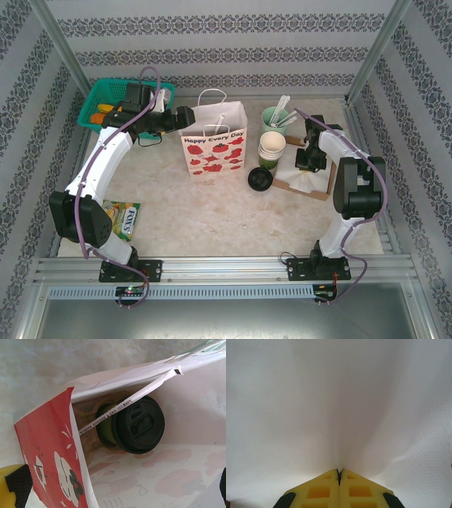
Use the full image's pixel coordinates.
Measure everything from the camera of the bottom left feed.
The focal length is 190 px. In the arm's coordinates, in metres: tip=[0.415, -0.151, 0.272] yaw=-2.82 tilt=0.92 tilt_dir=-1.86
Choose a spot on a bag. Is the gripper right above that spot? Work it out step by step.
Bag: at (216, 399)
Going straight down, the gripper lands at: (25, 461)
Offset right in the picture ~ 0.175 m
Offset up in the picture ~ 0.080 m
Picture right, in the arm's axes = (cos(yaw), sin(yaw)) = (cos(-2.82), sin(-2.82)) = (-0.949, -0.316)
Picture up, in the arm's axes = (-sin(yaw), cos(yaw)) = (0.316, -0.949)
Move = offset right * picture right + offset up * picture up = 0.175 * (-0.949, -0.316) + 0.080 * (0.316, -0.949) = (-0.141, -0.131) m
Target = tip + move = (0.415, -0.151) + (-0.141, -0.131) = (0.274, -0.282) m
Length of the move = sqrt((-0.141)**2 + (-0.131)**2) = 0.192 m
Lined up (within 0.02 m)? 0.192 >= 0.02, so no
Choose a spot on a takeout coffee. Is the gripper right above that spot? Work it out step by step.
Takeout coffee: at (137, 425)
Going straight down, the gripper lands at: (25, 461)
Offset right in the picture ~ 0.112 m
Offset up in the picture ~ 0.049 m
Picture right, in the arm's axes = (cos(yaw), sin(yaw)) = (cos(-2.82), sin(-2.82)) = (-0.949, -0.316)
Picture up, in the arm's axes = (-sin(yaw), cos(yaw)) = (0.316, -0.949)
Move = offset right * picture right + offset up * picture up = 0.112 * (-0.949, -0.316) + 0.049 * (0.316, -0.949) = (-0.091, -0.082) m
Target = tip + move = (0.415, -0.151) + (-0.091, -0.082) = (0.324, -0.233) m
Length of the move = sqrt((-0.091)**2 + (-0.082)**2) = 0.122 m
Lined up (within 0.02 m)? 0.122 >= 0.02, so no
